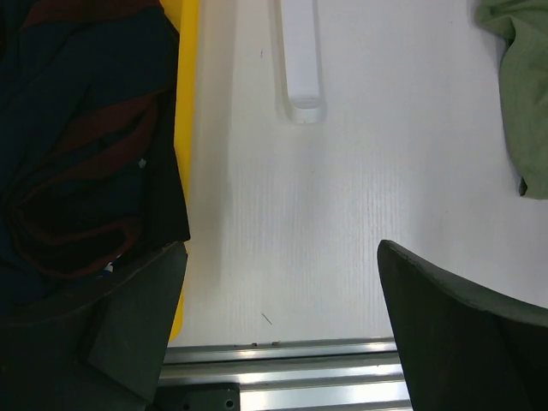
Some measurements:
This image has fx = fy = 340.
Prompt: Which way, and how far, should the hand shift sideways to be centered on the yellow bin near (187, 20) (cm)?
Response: 6.9 centimetres to the left to line up with the yellow bin near (187, 20).

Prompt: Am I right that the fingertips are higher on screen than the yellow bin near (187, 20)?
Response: No.

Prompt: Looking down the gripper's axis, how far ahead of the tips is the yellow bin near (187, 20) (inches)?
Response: The yellow bin near (187, 20): 6.9 inches.

